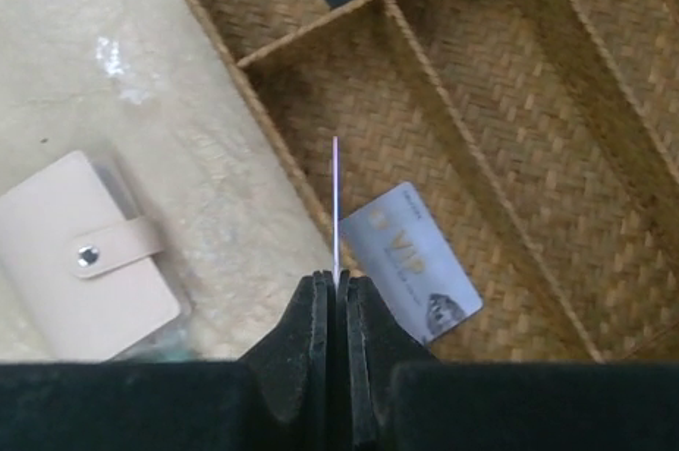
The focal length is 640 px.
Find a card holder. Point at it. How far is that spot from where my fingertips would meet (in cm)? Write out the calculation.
Where the fingertips would meet: at (338, 300), depth: about 14.6 cm
Card holder: at (75, 246), depth: about 33.4 cm
Ahead = object depth - fingertip depth = 33.4 - 14.6 = 18.8 cm
Right of the fingertips: about -14.2 cm
Down from the fingertips: about 1.9 cm
Straight-line distance = sqrt(ahead^2 + right^2 + down^2) = sqrt(18.8^2 + (-14.2)^2 + 1.9^2) = 23.6 cm
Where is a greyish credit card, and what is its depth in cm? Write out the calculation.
Location: (399, 246)
Edges: (372, 202), (451, 327)
Apparent size = sqrt((451 - 372)^2 + (327 - 202)^2) = 148 px
True size: about 8.6 cm
Distance = focal length * true size / apparent size = 640 * 8.6 / 148 = 37.2 cm
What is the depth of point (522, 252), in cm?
33.5
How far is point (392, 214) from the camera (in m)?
0.371
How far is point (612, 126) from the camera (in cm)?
36.2
